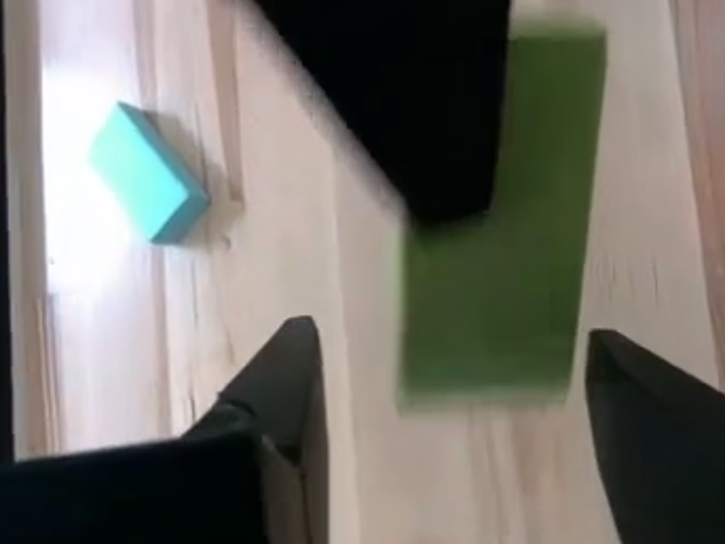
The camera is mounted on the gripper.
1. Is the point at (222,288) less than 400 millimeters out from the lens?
Yes.
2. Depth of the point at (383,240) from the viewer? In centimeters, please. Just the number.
26.1
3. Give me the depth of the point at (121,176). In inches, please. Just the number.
12.1
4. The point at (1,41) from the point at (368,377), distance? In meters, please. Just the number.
0.261
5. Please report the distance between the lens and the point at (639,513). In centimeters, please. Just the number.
8.3
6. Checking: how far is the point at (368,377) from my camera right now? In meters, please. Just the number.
0.262
